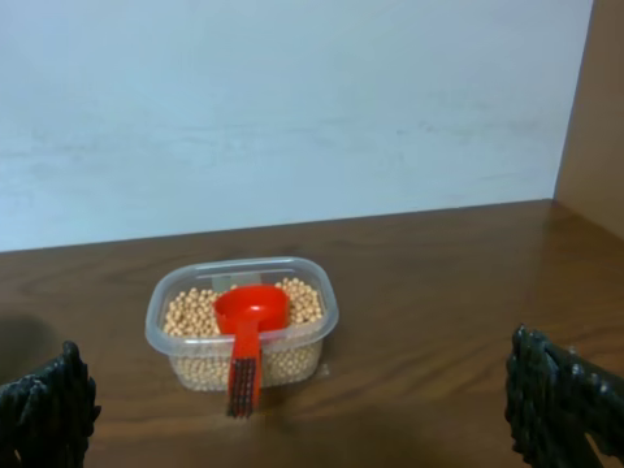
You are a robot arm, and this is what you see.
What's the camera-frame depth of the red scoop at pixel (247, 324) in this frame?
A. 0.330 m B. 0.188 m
A
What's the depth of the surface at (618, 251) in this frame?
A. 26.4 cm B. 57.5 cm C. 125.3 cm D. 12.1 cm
B
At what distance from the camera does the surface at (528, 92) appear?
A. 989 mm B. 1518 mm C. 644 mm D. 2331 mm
C
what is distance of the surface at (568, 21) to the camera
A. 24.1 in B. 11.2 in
A
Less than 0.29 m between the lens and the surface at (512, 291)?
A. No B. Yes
A
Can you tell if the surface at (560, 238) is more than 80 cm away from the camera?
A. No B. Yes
A
